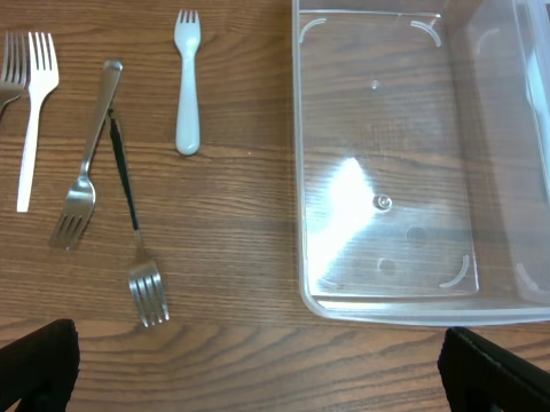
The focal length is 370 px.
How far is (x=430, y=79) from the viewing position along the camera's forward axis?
1.246 ft

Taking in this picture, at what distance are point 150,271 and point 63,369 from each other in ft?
0.755

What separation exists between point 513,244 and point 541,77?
147 mm

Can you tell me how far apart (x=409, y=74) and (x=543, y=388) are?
366mm

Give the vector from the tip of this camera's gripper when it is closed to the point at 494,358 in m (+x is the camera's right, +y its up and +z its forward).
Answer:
(0.049, 0.003, -0.019)

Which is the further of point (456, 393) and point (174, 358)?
point (174, 358)

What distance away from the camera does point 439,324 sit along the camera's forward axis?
23.8 centimetres

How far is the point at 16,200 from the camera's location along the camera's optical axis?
317 mm

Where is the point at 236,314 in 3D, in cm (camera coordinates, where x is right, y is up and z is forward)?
(-3.2, -9.1, 31.0)

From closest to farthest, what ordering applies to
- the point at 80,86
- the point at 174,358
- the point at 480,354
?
1. the point at 480,354
2. the point at 174,358
3. the point at 80,86

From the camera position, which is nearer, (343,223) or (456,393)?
(456,393)

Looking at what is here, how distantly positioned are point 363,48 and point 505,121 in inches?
6.24

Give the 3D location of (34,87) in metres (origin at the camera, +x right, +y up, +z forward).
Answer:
(-0.228, 0.113, 0.342)

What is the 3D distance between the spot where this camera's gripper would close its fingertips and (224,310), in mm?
225

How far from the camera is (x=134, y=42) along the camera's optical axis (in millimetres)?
365

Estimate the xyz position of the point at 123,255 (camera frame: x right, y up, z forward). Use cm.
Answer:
(-13.0, -4.3, 31.4)

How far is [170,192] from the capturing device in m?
0.330

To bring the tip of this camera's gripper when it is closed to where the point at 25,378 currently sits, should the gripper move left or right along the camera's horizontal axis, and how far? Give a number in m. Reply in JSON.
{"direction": "left", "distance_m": 0.046}

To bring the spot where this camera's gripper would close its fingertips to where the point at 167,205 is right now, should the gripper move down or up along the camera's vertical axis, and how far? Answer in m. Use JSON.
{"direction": "up", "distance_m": 0.034}

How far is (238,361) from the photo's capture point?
0.988ft

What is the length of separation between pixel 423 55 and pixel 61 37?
366 mm

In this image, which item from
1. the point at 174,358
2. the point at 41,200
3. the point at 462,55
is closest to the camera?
the point at 174,358

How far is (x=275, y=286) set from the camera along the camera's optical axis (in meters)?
0.318

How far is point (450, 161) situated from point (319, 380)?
233mm

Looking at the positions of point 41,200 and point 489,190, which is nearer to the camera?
point 41,200

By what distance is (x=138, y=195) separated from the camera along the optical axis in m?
0.328

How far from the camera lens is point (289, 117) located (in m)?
0.359
